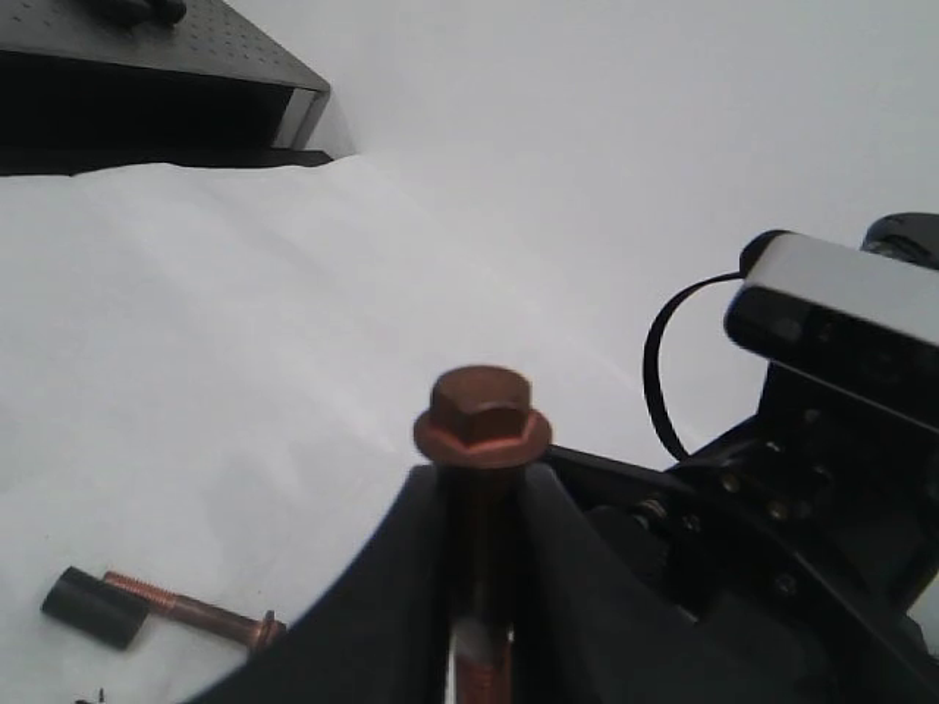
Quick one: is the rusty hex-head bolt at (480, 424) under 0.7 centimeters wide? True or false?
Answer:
False.
